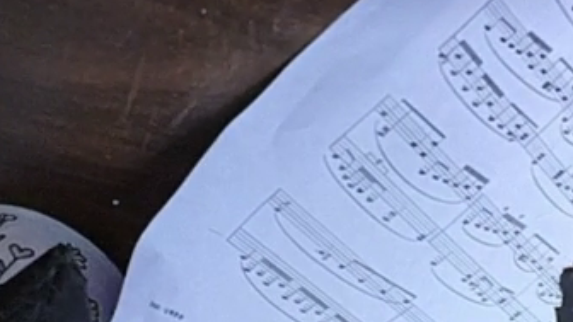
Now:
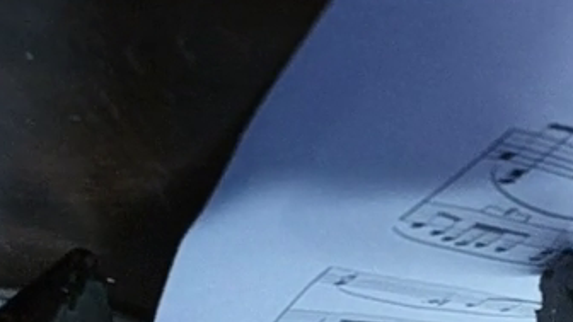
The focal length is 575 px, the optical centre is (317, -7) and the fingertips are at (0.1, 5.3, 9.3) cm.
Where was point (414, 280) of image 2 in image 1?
[318, 221]
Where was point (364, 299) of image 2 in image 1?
[284, 234]
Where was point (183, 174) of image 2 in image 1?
[221, 103]
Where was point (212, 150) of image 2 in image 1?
[249, 86]
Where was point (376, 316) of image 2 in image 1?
[283, 261]
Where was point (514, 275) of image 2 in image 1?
[373, 233]
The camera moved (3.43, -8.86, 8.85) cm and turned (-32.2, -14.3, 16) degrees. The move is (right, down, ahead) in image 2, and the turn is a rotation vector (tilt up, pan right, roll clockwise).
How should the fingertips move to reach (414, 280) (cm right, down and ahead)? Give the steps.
In image 1: (318, 221)
Lens distortion: significant, but it mostly cancels in the depth
With the camera's turn undone = (318, 221) rotated by (32.2, 14.3, -16) degrees = (480, -139)
Shift in y = -139 - 280 = -419 px
Pixels from centre = -139 - (-7) = -132 px
Depth = (focal length · move down - pixels from centre · move ahead) / shift = (575 · (-8.86) - (-132) · 8.85) / (-419) = (-5094.5 - (-1168.2)) / (-419) = -3926.3 / (-419) = 9.4 cm
Right of the camera ≈ 1.8 cm
Down from the camera ≈ 5.2 cm
From the fingertips = (right, down, depth) - fingertips = (1.8, 5.2, 9.4) - (0.1, 5.3, 9.3) = (1.7, -0.1, 0.1) cm
Would closing now pinch that exact spot? yes
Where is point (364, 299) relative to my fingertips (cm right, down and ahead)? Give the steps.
In image 1: (284, 234)
Lens distortion: significant, but it mostly cancels in the depth
With the camera's turn undone = (284, 234) rotated by (32.2, 14.3, -16) degrees = (449, -119)
Shift in y = -119 - 299 = -418 px
Pixels from centre = -119 - (-7) = -112 px
Depth = (focal length · move down - pixels from centre · move ahead) / shift = (575 · (-8.86) - (-112) · 8.85) / (-418) = (-5094.5 - (-991.2)) / (-418) = -4103.3 / (-418) = 9.8 cm
Right of the camera ≈ 0.9 cm
Down from the camera ≈ 5.8 cm
From the fingertips = (right, down, depth) - fingertips = (0.9, 5.8, 9.8) - (0.1, 5.3, 9.3) = (0.8, 0.5, 0.5) cm
Would closing now pinch that exact spot? yes
